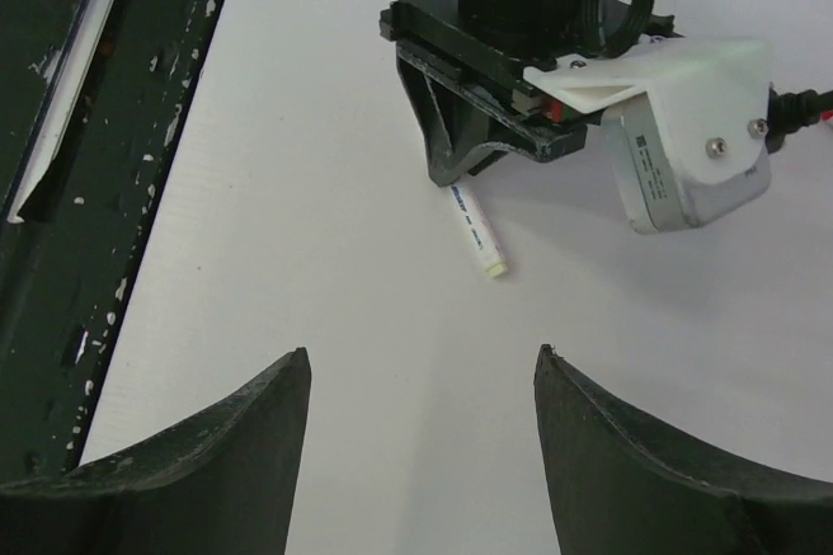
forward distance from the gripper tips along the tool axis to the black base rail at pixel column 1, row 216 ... 11.4cm.
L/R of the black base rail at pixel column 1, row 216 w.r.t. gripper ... Left.
